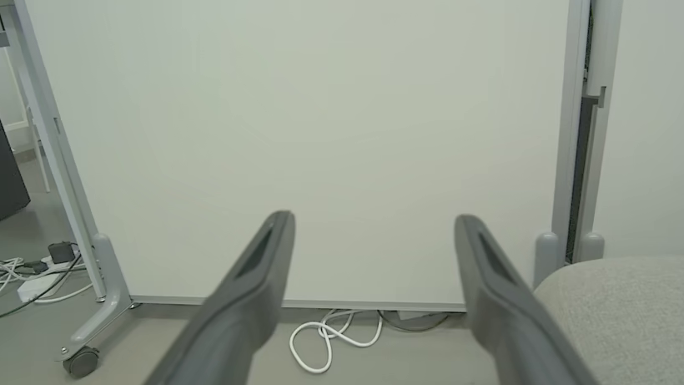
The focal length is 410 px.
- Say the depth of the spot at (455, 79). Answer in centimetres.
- approximately 67 cm
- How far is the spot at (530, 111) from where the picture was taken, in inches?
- approximately 26 in
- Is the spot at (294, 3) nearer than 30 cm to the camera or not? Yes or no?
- no
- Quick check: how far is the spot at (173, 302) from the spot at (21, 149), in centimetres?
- approximately 244 cm
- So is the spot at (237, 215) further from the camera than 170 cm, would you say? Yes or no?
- no
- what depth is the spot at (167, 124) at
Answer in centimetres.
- approximately 82 cm
